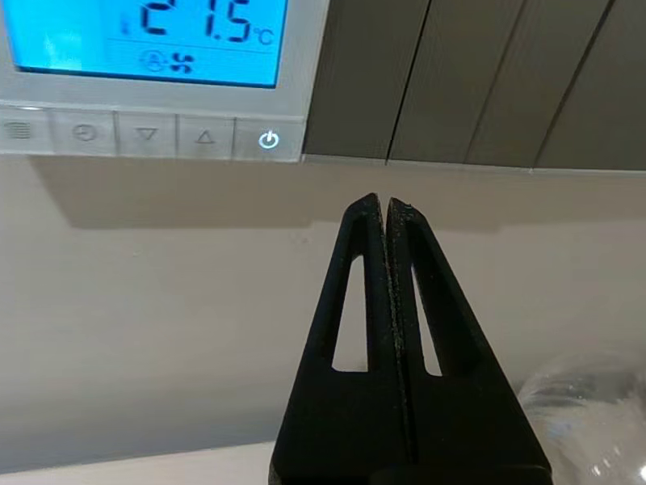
Give me the range from the camera to the panel seen at (142,45). In centimeters, please. Reply in plain English.
Answer:
13 centimetres from the camera.
Does the camera see pixel (63,30) at a greater distance than pixel (207,228)?
Answer:
no
How far back from the lens is pixel (520,349) in centimeters? Reply in plain English.
Answer:
Approximately 31 centimetres.
How far off is pixel (643,162) from whoever took this picture in centimeters? Reply in plain English.
Answer:
It's roughly 20 centimetres from the lens.
Can you tell how far pixel (79,277) is from the camera in centimeters? Reply in plain English.
Answer:
Pixel (79,277) sits about 20 centimetres away.
